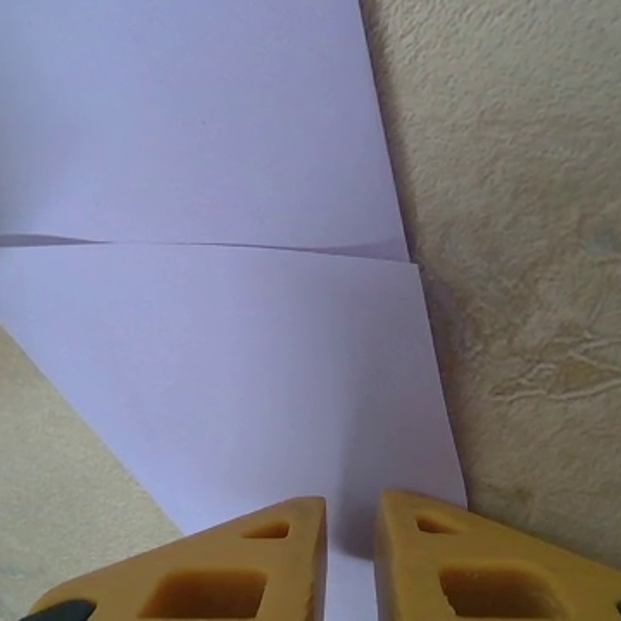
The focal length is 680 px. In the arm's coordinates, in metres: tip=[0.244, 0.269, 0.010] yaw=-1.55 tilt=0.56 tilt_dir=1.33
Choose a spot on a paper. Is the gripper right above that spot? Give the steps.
Paper: at (128, 45)
Going straight down, the gripper lands at: (358, 523)
Gap right in the image ~ -0.036 m
Gap up in the image ~ 0.063 m
Image right, in the arm's axes = (cos(yaw), sin(yaw)) = (cos(-1.55), sin(-1.55)) = (0.021, -1.000)
Image up, in the arm's axes = (-sin(yaw), cos(yaw)) = (1.000, 0.021)
Move = gap right * image right + gap up * image up = -0.036 * (0.021, -1.000) + 0.063 * (1.000, 0.021) = (0.062, 0.037) m
Target = tip + move = (0.244, 0.269) + (0.062, 0.037) = (0.306, 0.306) m
Distance to move = sqrt(0.062**2 + 0.037**2) = 0.072 m
Lined up (within 0.02 m)? 0.072 >= 0.02, so no
